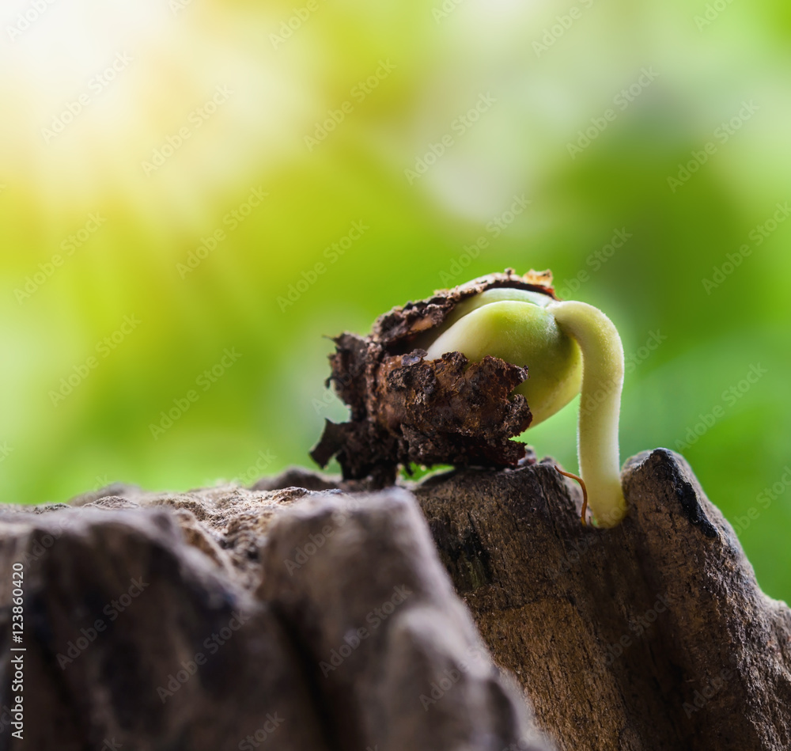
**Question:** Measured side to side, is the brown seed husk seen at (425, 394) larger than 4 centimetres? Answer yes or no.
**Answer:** No

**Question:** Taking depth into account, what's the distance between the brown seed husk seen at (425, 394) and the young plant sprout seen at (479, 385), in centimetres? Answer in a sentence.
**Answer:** Measured in 3D, the distance from the brown seed husk seen at (425, 394) to the young plant sprout seen at (479, 385) is 0.6 centimetres.

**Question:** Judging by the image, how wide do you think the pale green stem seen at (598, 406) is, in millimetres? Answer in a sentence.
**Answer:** The pale green stem seen at (598, 406) is approximately 4 millimetres in width.

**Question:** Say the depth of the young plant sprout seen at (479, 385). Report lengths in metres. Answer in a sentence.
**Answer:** Relative to the camera, the young plant sprout seen at (479, 385) sits at a depth of 0.096 metres.

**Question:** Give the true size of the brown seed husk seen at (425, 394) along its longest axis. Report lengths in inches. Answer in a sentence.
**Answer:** From one end to the other, the brown seed husk seen at (425, 394) is roughly 1.1 inches.

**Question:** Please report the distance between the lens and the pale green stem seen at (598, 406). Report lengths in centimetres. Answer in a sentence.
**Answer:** The range from the camera to the pale green stem seen at (598, 406) is 10.0 centimetres.

